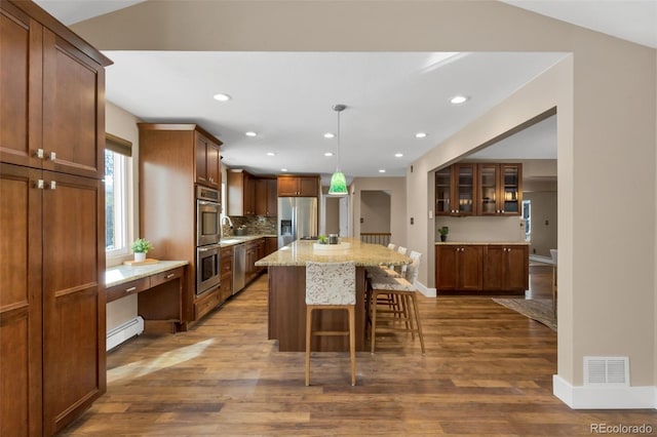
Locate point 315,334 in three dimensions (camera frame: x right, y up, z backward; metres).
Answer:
(-0.11, -0.99, -2.65)

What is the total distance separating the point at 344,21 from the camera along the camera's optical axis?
7.09 ft

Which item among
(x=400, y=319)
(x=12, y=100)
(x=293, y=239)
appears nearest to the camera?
(x=12, y=100)

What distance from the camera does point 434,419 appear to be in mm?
1968

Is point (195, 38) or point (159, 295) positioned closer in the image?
point (195, 38)

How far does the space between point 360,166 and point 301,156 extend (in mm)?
1655

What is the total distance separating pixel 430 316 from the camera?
404 cm

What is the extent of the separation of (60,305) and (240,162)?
4.62 metres

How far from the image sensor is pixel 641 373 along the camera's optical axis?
6.88 feet

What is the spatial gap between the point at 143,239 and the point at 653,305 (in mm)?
4393

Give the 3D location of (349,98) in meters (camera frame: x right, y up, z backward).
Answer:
(0.20, 1.12, -2.91)

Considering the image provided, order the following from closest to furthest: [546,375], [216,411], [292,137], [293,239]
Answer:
1. [216,411]
2. [546,375]
3. [292,137]
4. [293,239]

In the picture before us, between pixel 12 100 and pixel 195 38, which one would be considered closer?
pixel 12 100

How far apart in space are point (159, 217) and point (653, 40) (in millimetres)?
4431

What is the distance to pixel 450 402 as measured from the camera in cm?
214

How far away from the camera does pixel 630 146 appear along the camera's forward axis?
6.89 feet

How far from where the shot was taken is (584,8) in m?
1.97

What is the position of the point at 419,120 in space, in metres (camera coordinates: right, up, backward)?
(1.04, 1.12, -3.55)

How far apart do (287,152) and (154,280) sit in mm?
2947

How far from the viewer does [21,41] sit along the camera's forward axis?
1486 mm

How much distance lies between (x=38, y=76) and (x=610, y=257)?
3525mm

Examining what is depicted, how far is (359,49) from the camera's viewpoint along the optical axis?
2.15 m

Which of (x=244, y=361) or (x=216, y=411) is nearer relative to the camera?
(x=216, y=411)
